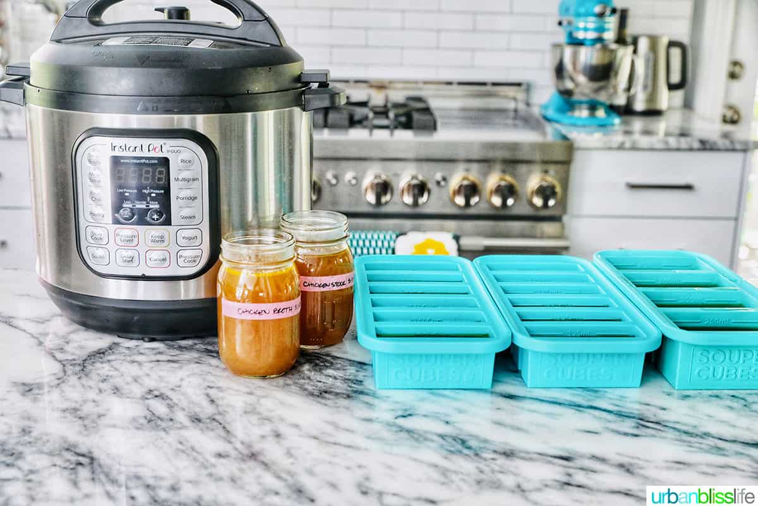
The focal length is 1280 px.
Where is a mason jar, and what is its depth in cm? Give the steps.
Position in the image: (258, 303)
Edge pixels: (258, 229), (260, 376)
Size in the image = √((260 - 258)² + (376 - 229)²) = 147 px
True size ≈ 14.7 cm
Depth = focal length × true size / size in the image = 1280 × 14.7 / 147 = 128.0 cm
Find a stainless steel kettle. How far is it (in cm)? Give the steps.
Position in the image: (655, 73)
Edge pixels: (647, 113), (663, 35)
Size in the image = √((663 - 647)² + (113 - 35)²) = 80 px
True size ≈ 18.7 cm
Depth = focal length × true size / size in the image = 1280 × 18.7 / 80 = 299.2 cm
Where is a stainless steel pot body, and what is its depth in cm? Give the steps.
Position in the image: (242, 188)
Edge pixels: (35, 215), (310, 156)
Size in the image = √((310 - 35)² + (215 - 156)²) = 281 px
True size ≈ 30.2 cm
Depth = focal length × true size / size in the image = 1280 × 30.2 / 281 = 137.6 cm
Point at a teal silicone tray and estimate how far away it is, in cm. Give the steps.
Position in the image: (568, 322)
Edge pixels: (477, 259), (640, 372)
Size in the image = √((640 - 477)² + (372 - 259)²) = 198 px
True size ≈ 20.5 cm
Depth = focal length × true size / size in the image = 1280 × 20.5 / 198 = 132.5 cm
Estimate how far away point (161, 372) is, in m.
1.325
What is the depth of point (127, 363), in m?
1.348
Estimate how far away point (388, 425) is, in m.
1.218
